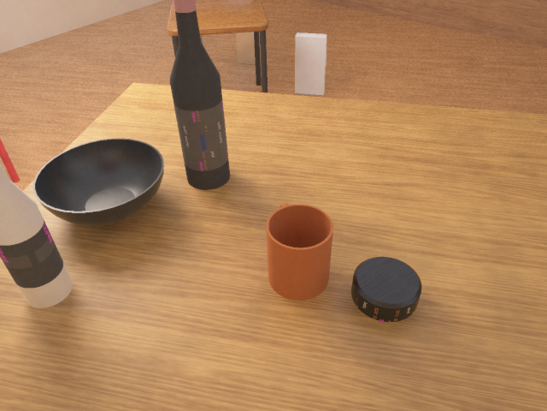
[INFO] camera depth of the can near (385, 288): 56 cm
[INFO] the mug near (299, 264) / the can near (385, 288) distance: 11 cm
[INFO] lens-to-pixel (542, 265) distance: 63 cm
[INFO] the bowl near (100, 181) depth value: 78 cm
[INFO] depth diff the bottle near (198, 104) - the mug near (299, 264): 13 cm
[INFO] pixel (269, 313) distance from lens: 58 cm
